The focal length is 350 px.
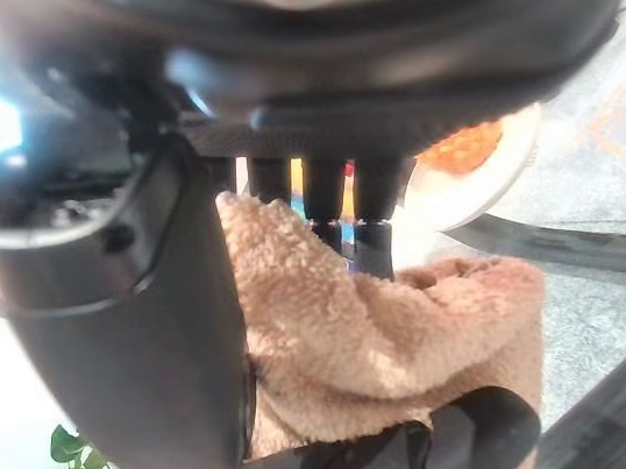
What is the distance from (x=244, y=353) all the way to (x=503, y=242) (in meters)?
0.631

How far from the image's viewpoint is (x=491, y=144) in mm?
391

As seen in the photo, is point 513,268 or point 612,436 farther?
point 612,436

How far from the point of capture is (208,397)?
0.062m

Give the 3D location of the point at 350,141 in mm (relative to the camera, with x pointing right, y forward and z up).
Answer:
(7, 72, 19)

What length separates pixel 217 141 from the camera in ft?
0.229

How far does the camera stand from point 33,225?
0.131 ft

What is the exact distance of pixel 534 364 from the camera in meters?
0.089

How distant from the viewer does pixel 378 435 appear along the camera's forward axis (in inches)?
3.08

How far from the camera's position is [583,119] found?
0.673 meters

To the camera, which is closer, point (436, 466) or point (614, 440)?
point (436, 466)

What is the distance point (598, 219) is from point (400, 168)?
0.610m

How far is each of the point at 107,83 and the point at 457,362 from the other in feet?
0.282

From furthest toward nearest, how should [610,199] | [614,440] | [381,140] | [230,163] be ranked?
[610,199]
[614,440]
[230,163]
[381,140]

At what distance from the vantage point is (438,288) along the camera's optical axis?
3.34 inches

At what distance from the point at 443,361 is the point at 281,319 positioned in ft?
0.125

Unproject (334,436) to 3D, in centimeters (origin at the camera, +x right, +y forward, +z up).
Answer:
(0.5, 7.9, -4.6)

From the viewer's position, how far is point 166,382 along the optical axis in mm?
54

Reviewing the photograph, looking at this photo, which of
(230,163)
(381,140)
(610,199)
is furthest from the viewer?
(610,199)

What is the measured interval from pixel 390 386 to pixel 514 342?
1.31 inches

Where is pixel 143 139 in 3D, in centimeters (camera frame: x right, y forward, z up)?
(-2.2, 4.5, 1.3)

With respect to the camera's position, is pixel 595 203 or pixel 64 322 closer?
pixel 64 322
